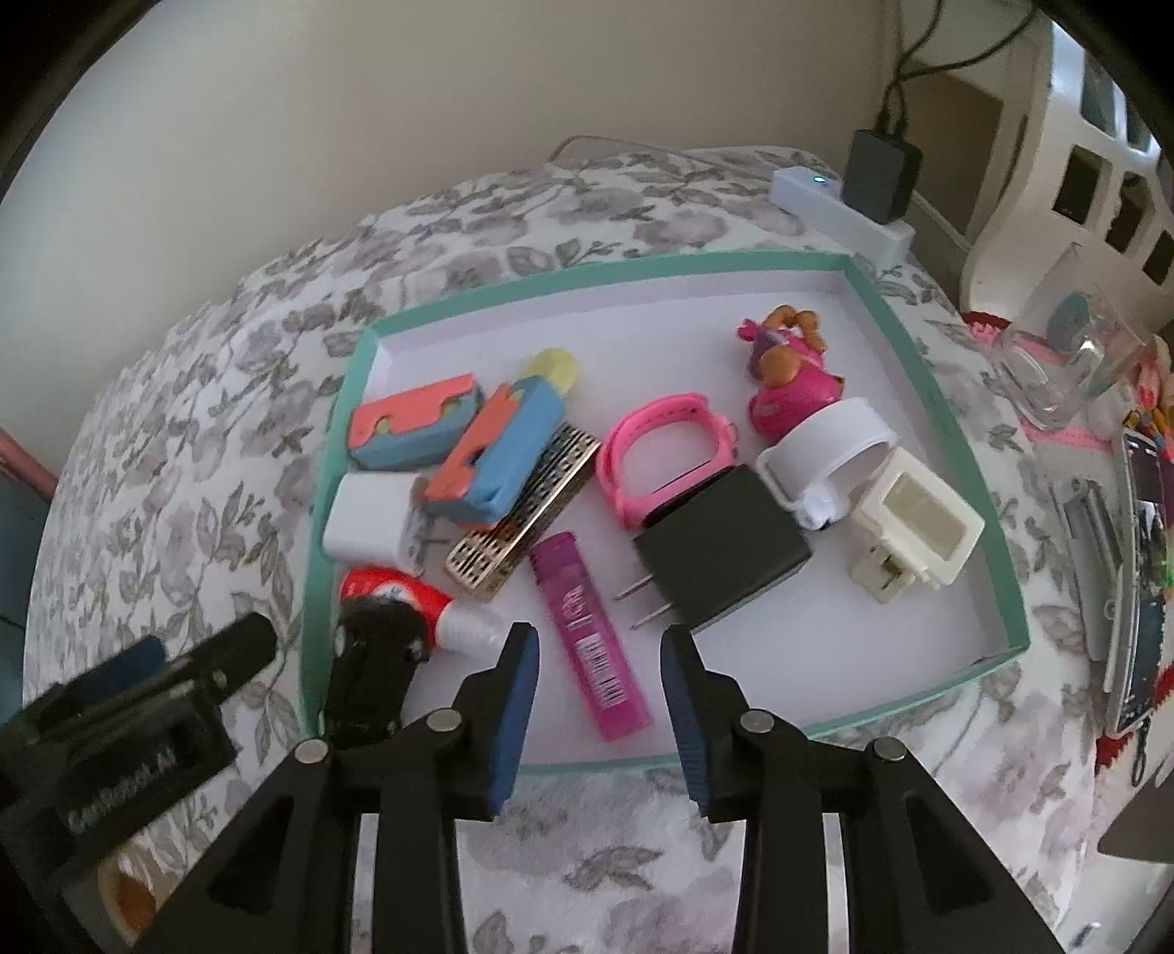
Question: Which way, right or left in the image, would the white power strip be shoved if the pink tube were pushed straight into it?
Answer: Right.

Question: Which direction, left or right, in the image should the white power strip be carried to place it onto the pink tube?
Answer: Left.

Question: If a zoomed-in crop is centered on the gold clip and I want it on the white adapter instead, which way do I slide the crop, right or left?
Answer: Right.

Question: After a 90-degree counterclockwise rotation of the image, is the gold clip positioned below or above the white adapter?
Answer: Below.

Question: If an ultrasonic sensor beside the lens pinged both, which echo would return first: the white adapter or the white power strip?
Answer: The white adapter.

Question: Of the right or left border of the picture, which does the teal-rimmed white tray at (x=942, y=414) sit away from?
Answer: Left.

